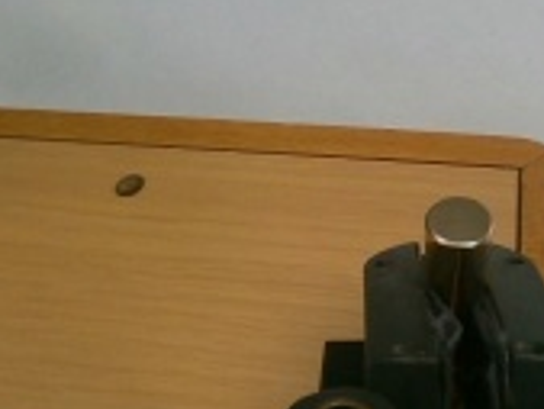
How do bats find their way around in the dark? Many bats use echolocation, making high-pitched calls and listening for the echoes.
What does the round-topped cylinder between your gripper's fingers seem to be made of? Shiny metal
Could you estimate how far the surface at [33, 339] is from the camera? Close to 5.1 inches.
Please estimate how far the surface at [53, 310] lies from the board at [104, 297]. They're about 0.4 inches apart.
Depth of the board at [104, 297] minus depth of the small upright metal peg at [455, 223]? About 1.8 inches further away.
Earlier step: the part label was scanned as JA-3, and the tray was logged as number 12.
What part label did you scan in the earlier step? JA-3
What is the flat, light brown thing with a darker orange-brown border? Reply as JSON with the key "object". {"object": "wooden tabletop or board"}
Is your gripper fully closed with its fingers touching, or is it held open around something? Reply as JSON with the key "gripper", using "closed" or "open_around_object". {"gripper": "open_around_object"}
